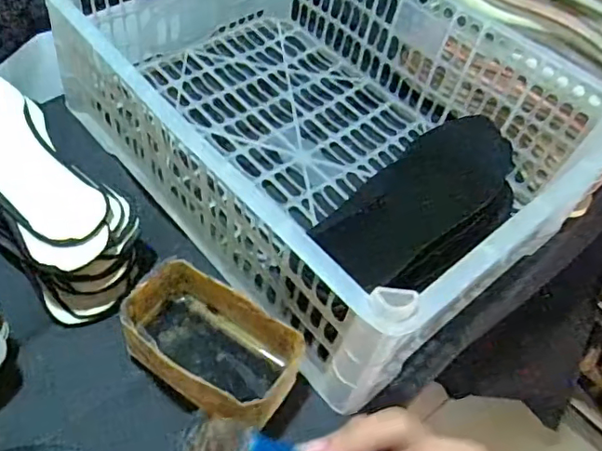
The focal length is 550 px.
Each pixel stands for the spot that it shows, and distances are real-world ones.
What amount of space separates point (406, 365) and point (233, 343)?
5.53 inches

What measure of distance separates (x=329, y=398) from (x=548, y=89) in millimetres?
324

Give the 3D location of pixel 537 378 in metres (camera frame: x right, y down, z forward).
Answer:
(0.473, 0.310, 1.154)

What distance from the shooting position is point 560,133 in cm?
50.6

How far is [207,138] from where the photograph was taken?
0.554 meters

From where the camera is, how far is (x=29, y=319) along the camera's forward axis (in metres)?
0.428

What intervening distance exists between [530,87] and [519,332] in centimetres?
73.1

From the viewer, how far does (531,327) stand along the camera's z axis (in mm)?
1081

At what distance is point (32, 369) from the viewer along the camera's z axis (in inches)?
15.82

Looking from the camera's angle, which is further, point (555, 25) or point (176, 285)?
point (555, 25)

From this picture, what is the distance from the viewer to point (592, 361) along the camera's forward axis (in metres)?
0.998

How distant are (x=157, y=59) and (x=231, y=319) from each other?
33.6 cm

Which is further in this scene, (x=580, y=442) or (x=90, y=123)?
(x=580, y=442)

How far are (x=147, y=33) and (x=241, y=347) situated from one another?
0.358 meters

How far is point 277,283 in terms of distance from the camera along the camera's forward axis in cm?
41.4

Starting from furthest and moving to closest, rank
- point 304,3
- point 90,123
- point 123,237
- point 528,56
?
point 304,3 > point 90,123 > point 528,56 > point 123,237

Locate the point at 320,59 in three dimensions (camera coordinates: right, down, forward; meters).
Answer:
(0.022, -0.200, 0.665)

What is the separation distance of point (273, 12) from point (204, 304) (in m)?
0.411

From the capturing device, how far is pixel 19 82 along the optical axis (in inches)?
27.58

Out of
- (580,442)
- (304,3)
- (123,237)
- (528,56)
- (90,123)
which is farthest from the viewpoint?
(580,442)

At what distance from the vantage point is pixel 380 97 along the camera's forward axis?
2.072 ft

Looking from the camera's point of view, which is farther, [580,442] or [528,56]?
[580,442]

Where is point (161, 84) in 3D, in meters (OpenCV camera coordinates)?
(-0.155, -0.157, 0.596)
